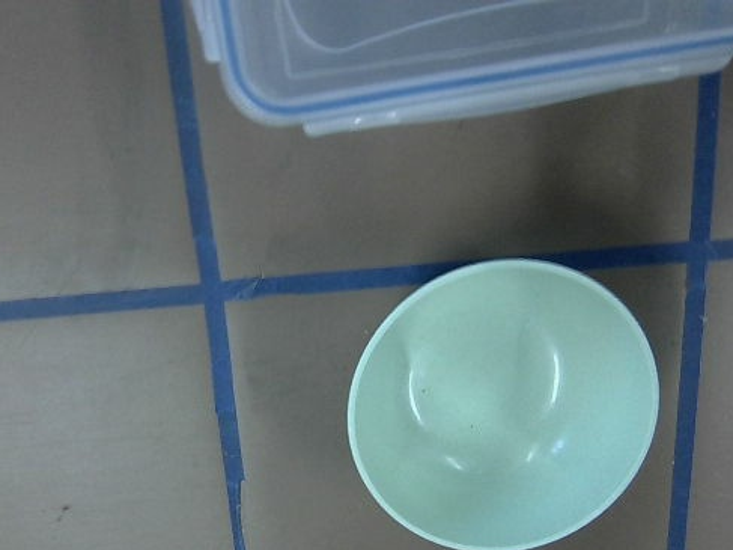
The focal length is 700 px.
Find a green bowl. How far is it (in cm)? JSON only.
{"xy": [503, 404], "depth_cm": 35.8}
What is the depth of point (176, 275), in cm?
33.9
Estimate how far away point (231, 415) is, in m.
0.361
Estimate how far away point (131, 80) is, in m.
0.314
